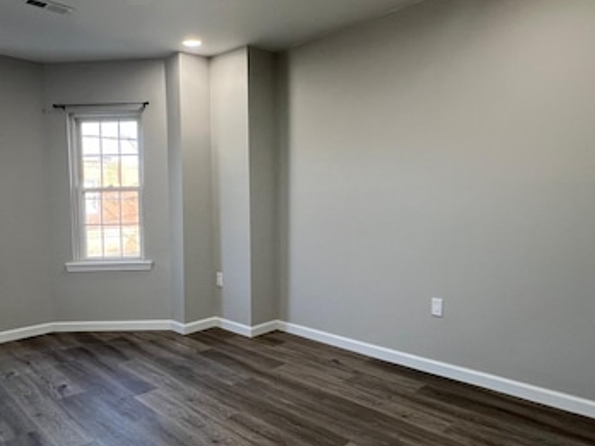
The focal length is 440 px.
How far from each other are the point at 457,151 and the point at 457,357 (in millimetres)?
1378

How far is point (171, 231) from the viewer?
160 inches

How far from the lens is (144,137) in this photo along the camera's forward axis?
401 centimetres

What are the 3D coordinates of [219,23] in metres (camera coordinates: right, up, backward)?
(-0.59, 1.47, -3.19)

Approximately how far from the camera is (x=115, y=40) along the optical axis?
11.2 ft

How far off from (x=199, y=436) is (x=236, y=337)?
5.32 ft

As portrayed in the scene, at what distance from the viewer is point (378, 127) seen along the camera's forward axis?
132 inches

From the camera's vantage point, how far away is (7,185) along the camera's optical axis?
370cm

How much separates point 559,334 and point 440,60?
72.3 inches

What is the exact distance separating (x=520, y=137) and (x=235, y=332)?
2.74m

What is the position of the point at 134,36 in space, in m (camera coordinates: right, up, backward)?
(-1.30, 1.47, -3.36)

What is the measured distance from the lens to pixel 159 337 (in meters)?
3.88

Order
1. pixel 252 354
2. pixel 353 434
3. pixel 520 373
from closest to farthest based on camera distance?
pixel 353 434
pixel 520 373
pixel 252 354

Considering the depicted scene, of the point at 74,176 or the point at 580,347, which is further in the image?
the point at 74,176

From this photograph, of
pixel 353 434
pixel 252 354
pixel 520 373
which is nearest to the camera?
pixel 353 434

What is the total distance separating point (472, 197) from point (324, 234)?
1.23 m

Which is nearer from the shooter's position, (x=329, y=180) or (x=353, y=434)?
(x=353, y=434)

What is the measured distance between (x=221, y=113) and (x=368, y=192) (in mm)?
1565

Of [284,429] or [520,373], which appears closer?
[284,429]

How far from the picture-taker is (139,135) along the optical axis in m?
4.06

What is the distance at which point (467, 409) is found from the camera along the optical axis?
2.66m

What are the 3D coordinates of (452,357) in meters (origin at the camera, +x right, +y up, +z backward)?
(1.02, -0.91, -3.08)

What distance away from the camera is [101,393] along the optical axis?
2738mm
